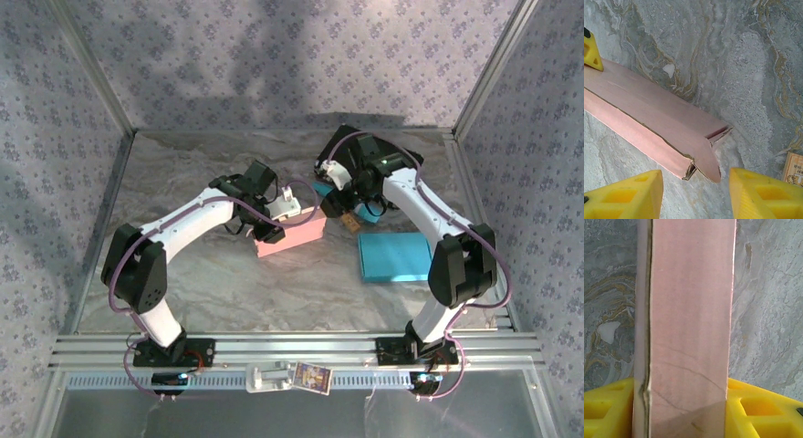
For a straight-on approach to the box at column 690, row 287, what lateral and vertical repositioning does the gripper need first (millimetres)?
=> Right: 4 millimetres, then up: 50 millimetres
